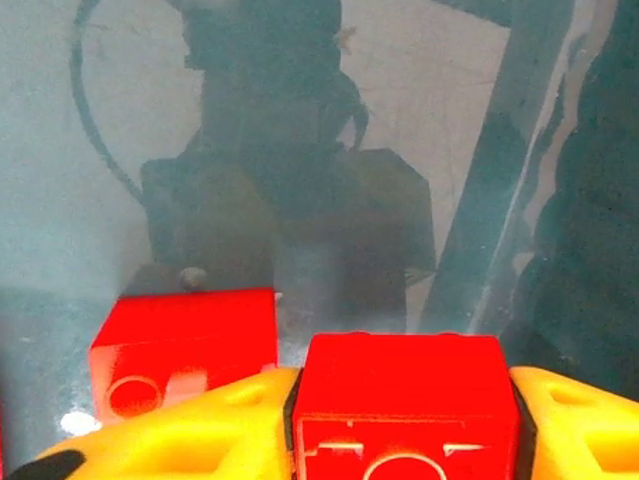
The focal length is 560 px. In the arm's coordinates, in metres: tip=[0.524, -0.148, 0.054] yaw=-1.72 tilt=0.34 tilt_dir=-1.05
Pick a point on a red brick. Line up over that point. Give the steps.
Red brick: pixel (407, 434)
Where the gripper would land: (404, 394)
Error right in the picture ≈ -0.005 m
Error up in the picture ≈ 0.006 m (as if seen from straight overhead; perspective puts the point's pixel below the landing spot)
Picture right, in the arm's axes = (cos(yaw), sin(yaw)) = (cos(-1.72), sin(-1.72)) = (-0.149, -0.989)
Picture up, in the arm's axes = (-sin(yaw), cos(yaw)) = (0.989, -0.149)
Move = error right · picture right + error up · picture up = -0.005 · (-0.149, -0.989) + 0.006 · (0.989, -0.149) = (0.007, 0.004) m
New position = tip + move = (0.524, -0.148) + (0.007, 0.004) = (0.531, -0.144) m
Length of the move = √(0.007² + 0.004²) = 0.008 m
Already lined up (within 0.02 m)? 0.008 < 0.02, so yes
